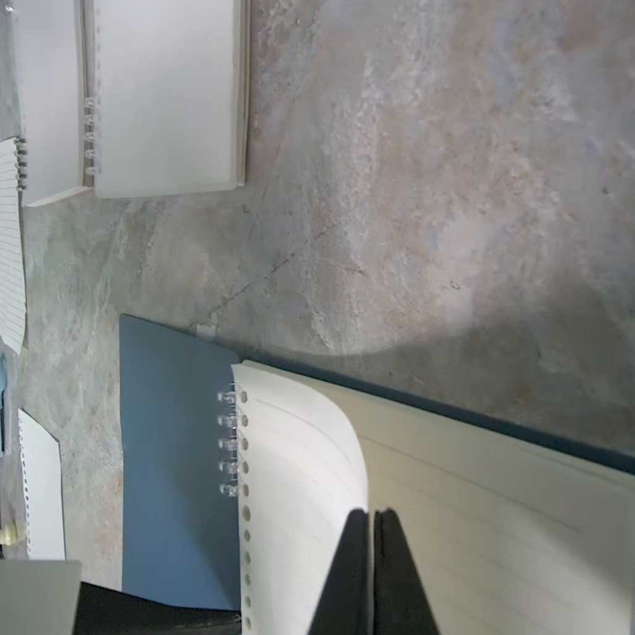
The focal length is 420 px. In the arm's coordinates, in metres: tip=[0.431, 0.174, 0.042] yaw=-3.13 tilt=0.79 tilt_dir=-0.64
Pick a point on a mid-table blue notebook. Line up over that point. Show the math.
Mid-table blue notebook: at (258, 448)
Where the gripper would land: (434, 483)
Gap right in the picture ≈ -0.079 m
Gap up in the picture ≈ -0.009 m, after correcting for the viewing angle (in raw pixels, the point is above the landing spot)
Picture right, in the arm's axes = (cos(yaw), sin(yaw)) = (cos(-3.13), sin(-3.13)) = (-1.000, -0.012)
Picture up, in the arm's axes = (-sin(yaw), cos(yaw)) = (0.012, -1.000)
Move = gap right × picture right + gap up × picture up = -0.079 × (-1.000, -0.012) + (-0.009) × (0.012, -1.000) = (0.079, 0.010) m
Goal = tip + move = (0.431, 0.174) + (0.079, 0.010) = (0.510, 0.184) m
Length of the move = √(0.079² + 0.010²) = 0.080 m
Lined up already (within 0.02 m)? 0.080 ≥ 0.02, so no
